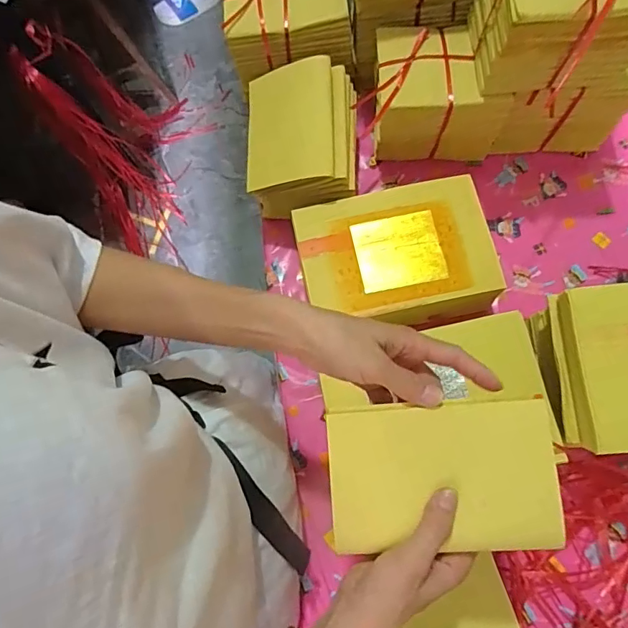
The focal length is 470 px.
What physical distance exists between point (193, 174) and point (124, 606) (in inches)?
58.75

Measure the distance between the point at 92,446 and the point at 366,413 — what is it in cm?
19.2

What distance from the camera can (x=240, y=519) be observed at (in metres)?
0.37

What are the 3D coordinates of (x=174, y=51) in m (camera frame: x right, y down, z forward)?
(-0.509, -0.961, 1.745)

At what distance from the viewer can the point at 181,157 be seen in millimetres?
1579

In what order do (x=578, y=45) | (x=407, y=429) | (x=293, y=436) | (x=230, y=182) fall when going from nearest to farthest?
(x=407, y=429), (x=578, y=45), (x=293, y=436), (x=230, y=182)

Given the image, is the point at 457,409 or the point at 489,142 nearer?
the point at 457,409

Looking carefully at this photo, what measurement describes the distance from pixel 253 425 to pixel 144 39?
1719mm

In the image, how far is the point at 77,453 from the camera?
0.21 metres

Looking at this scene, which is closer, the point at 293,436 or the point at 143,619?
the point at 143,619

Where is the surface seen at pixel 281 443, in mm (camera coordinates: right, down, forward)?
(-34, 141, 515)

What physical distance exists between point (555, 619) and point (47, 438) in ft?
1.88

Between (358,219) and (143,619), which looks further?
(358,219)

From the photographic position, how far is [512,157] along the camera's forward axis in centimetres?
66.8

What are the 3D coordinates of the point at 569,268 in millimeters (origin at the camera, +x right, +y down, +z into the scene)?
(351, -62, 627)

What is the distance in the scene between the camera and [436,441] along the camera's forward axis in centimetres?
33.8

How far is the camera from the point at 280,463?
48.9 cm

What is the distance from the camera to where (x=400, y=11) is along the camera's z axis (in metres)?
0.59

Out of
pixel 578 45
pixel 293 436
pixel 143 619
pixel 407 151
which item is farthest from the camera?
pixel 407 151

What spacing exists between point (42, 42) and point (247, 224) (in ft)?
2.31

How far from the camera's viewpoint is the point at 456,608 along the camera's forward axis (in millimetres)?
476

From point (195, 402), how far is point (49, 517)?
0.27m

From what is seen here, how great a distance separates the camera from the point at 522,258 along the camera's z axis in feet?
2.10
